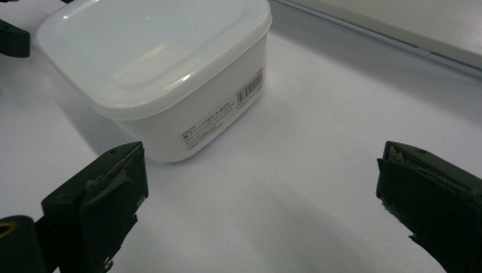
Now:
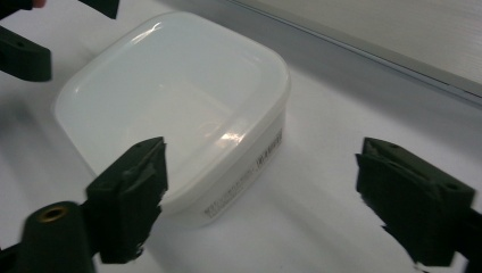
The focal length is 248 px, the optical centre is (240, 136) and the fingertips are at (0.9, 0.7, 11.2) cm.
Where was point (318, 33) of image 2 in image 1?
[302, 6]
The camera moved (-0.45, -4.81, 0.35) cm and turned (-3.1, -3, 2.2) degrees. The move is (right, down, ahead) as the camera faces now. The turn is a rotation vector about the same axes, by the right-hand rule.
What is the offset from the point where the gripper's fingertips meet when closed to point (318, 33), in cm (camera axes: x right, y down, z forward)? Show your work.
Same point in image 1: (302, 6)
Lens distortion: small
Without the rotation = (302, 6) rotated by (3.1, 3, -2.2) degrees = (313, -16)
Shift in y = -16 − 33 = -49 px
Pixels from centre = -16 − 136 = -152 px
Depth = (focal length × move down − pixels from centre × move ahead) ÷ shift = (248 × (-4.81) − (-152) × 0.35) ÷ (-49) = (-1192.88 − (-53.2)) ÷ (-49) = -1139.68 ÷ (-49) = 23.3 cm
Right of the camera = (x − centre x) × depth ÷ focal length = (318 − 240) × 23.3 ÷ 248 = 7.3 cm
Down from the camera = (y − centre y) × depth ÷ focal length = (33 − 136) × 23.3 ÷ 248 = -9.7 cm
Offset = (right, down, depth) − fingertips = (7.3, -9.7, 23.3) − (0.9, 0.7, 11.2) = (6.4, -10.4, 12.1) cm
Is that point where the fingertips would close? no
